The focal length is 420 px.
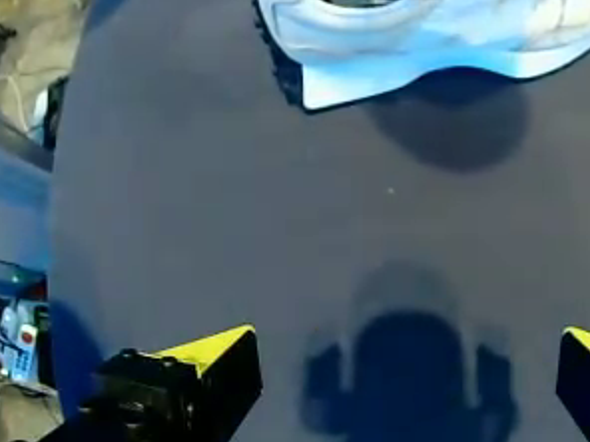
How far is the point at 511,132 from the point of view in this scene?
25.2cm

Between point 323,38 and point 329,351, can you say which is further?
point 329,351

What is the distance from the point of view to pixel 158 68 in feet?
1.119

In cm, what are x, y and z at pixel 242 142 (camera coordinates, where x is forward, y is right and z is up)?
(30.3, -4.0, 5.6)

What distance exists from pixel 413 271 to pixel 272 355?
108 mm

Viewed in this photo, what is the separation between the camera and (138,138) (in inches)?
13.03

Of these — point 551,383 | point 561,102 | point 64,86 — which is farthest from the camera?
point 64,86

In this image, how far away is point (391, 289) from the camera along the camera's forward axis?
25.6 centimetres

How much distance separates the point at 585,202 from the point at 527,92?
9.0cm

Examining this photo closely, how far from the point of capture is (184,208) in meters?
0.306

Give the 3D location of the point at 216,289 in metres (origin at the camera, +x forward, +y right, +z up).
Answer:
(0.287, -0.056, -0.047)

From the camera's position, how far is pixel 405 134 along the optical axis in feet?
0.892

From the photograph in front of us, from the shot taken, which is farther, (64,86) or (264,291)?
(64,86)

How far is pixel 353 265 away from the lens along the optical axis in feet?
0.869

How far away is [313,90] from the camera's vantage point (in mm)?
280

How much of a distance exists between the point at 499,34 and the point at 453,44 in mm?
32

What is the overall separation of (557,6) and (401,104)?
0.421ft

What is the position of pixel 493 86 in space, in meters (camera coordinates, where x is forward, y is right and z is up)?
(0.261, 0.137, 0.096)

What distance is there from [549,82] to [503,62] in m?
0.043

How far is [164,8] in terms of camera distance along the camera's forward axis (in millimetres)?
358

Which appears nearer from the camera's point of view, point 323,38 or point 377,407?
point 323,38

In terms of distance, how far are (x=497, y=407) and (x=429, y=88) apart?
0.223 metres

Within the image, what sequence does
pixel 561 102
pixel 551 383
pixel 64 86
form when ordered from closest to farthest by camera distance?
1. pixel 551 383
2. pixel 561 102
3. pixel 64 86
